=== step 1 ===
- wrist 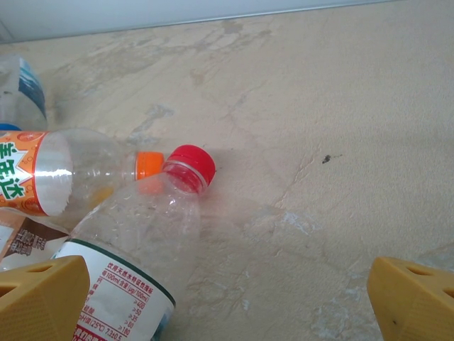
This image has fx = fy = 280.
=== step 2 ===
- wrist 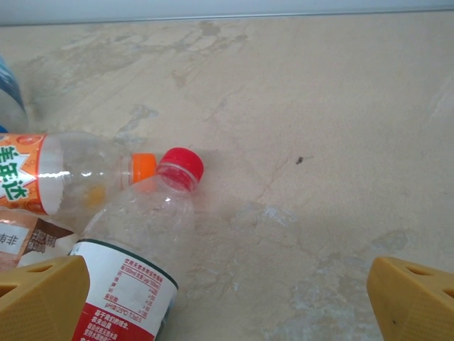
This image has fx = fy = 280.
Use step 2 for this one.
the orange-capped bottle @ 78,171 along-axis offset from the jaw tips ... 11 cm.
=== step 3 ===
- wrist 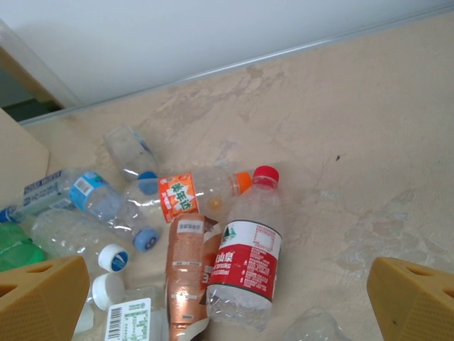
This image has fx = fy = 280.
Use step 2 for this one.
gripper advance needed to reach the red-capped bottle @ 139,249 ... 4 cm.
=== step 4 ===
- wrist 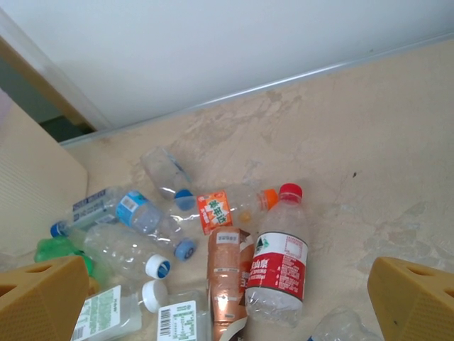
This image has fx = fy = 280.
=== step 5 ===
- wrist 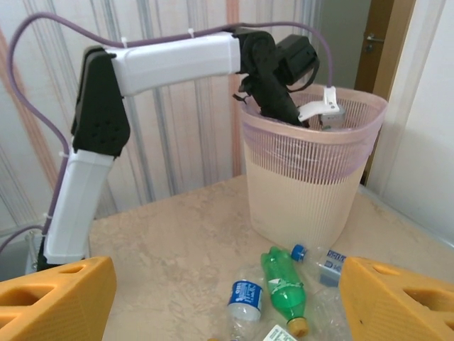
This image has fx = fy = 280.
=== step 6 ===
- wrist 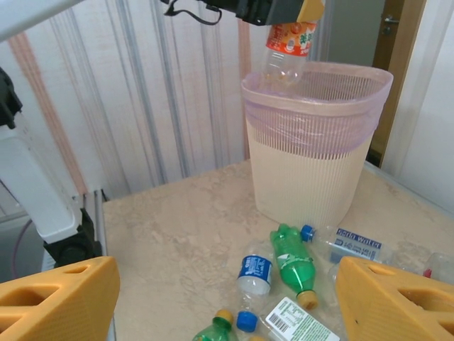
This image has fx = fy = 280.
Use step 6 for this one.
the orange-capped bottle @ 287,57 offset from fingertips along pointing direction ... 36 cm.
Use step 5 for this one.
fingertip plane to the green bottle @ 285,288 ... 26 cm.
